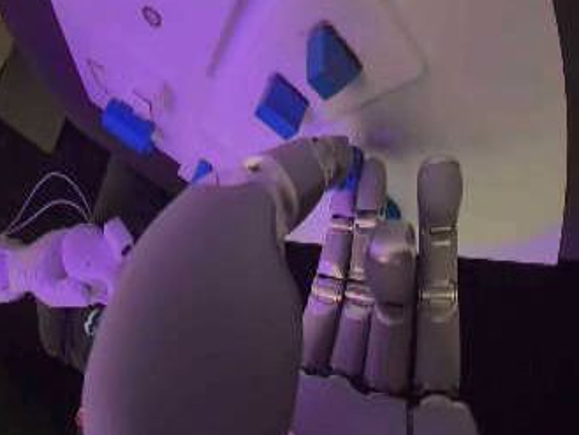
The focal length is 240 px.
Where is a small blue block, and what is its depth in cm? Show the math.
Location: (329, 66)
Edges: (308, 39), (346, 85)
Apparent size = sqrt((346 - 308)^2 + (85 - 39)^2) = 60 px
Real size: about 2.0 cm
Depth = focal length * real size / apparent size = 240 * 2.0 / 60 = 8.0 cm
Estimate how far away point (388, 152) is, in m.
0.123
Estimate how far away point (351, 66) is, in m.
0.080
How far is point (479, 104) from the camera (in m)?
0.071
